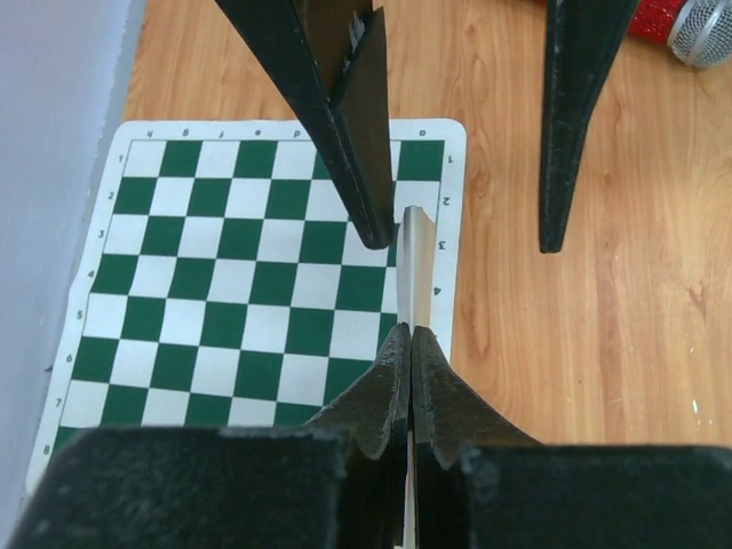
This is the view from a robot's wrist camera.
Seen from the camera, point (389, 430) lies at a depth of 0.08 m.
The distance from the camera to point (459, 208) comes out to 0.39 m.
Between point (316, 76) and point (58, 182), the one more in the foreground is point (316, 76).
Point (509, 183) has a depth from the camera of 0.39 m.
In camera coordinates, point (143, 357) has a depth of 0.43 m.
The actual distance between point (509, 183) and point (389, 430) is close to 0.34 m.
